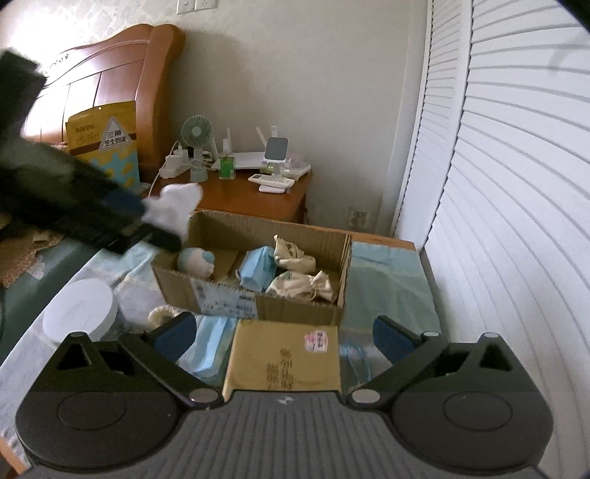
Depth of the spot at pixel 506,333 from the viewer (millimetres)? Leave out the unit. 194
Distance of the spot at pixel 318,39 from the lens (millimetres)? Leave out the unit. 718
Compute the depth of the spot at pixel 250,335 in camera coordinates. (Unit: millimetres) Leave out the unit. 239
What's the distance from my viewpoint to the spot at pixel 415,251 (millimetres)? Leave out the unit. 464
Tell me the distance from the camera to the spot at pixel 181,200. (Unit: millimetres) Leave out the unit. 240
Which lies at the greater depth: the spot at pixel 485,318 or the spot at pixel 472,230? spot at pixel 472,230
